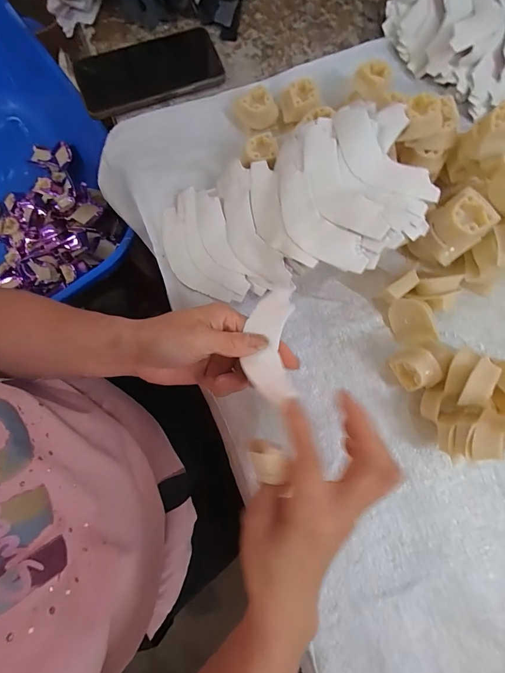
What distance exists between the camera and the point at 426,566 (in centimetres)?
30.8

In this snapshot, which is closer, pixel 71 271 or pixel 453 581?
pixel 453 581

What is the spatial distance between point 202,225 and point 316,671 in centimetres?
42.0

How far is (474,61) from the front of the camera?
37.2 cm

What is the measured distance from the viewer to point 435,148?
1.040 ft

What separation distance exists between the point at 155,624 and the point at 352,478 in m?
0.32

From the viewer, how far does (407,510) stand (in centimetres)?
31.7

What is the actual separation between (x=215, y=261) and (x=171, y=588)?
0.36 m

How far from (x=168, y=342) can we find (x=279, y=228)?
142 millimetres

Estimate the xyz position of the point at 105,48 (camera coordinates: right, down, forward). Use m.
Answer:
(-0.175, -0.344, 0.405)

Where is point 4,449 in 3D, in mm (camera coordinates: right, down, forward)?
(-163, 74, 225)

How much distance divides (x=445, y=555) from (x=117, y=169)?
507 mm

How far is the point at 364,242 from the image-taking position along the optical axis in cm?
27.6

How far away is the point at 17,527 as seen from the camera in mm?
222

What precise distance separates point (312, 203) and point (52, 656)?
35.2 centimetres

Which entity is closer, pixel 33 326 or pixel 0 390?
pixel 0 390

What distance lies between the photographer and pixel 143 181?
1.229 feet

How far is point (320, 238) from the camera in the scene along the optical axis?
287mm

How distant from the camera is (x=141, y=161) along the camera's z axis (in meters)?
0.38

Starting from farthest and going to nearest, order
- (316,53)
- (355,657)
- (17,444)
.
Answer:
(316,53)
(355,657)
(17,444)

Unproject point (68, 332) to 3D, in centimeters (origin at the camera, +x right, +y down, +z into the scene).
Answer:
(-15.3, -0.3, 28.4)

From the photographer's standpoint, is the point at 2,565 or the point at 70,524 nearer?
the point at 2,565

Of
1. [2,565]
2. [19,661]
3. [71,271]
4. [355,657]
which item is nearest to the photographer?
[19,661]
